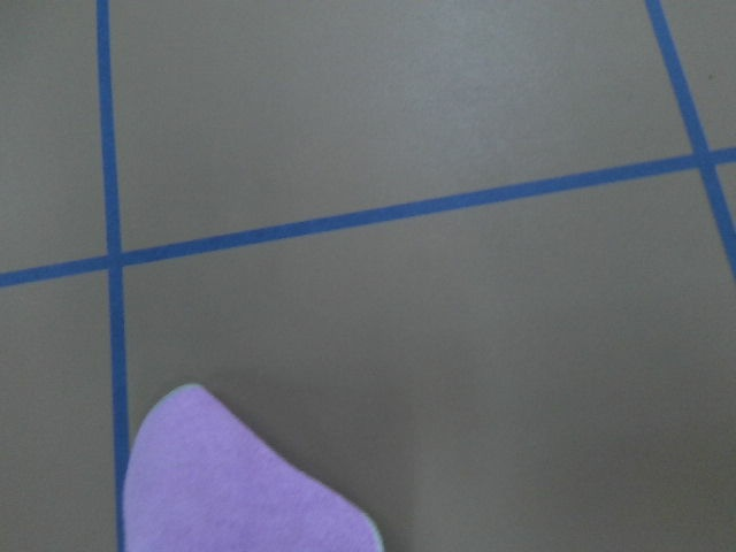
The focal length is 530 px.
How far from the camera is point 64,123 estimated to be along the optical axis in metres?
0.371

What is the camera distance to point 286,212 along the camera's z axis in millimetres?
343

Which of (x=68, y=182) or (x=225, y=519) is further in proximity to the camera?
(x=68, y=182)

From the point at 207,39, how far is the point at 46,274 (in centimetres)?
19.5

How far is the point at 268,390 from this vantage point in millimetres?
319

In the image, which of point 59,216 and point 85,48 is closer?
point 59,216

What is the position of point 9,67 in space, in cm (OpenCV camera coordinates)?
(-26.2, -15.1, 38.5)

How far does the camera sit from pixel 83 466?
31.9 centimetres

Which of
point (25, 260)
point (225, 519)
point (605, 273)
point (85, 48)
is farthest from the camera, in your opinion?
point (85, 48)

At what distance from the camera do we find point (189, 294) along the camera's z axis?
1.103 ft

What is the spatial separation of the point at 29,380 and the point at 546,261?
0.331m

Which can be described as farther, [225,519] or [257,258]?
[257,258]

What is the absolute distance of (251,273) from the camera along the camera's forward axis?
0.336m

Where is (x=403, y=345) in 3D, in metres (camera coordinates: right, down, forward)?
(0.020, 0.043, 0.319)

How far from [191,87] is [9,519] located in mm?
296

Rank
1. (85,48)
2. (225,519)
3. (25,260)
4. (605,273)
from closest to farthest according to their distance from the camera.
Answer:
(225,519), (605,273), (25,260), (85,48)

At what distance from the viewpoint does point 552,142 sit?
0.340 m

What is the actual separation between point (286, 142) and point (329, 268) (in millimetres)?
92

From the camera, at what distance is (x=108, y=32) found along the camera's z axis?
0.384 m

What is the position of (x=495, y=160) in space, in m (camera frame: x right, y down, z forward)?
(0.080, -0.073, 0.340)

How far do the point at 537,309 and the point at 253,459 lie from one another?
18.7 cm

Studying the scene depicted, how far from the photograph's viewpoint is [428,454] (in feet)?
1.000

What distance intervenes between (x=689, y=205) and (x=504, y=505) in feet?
0.694
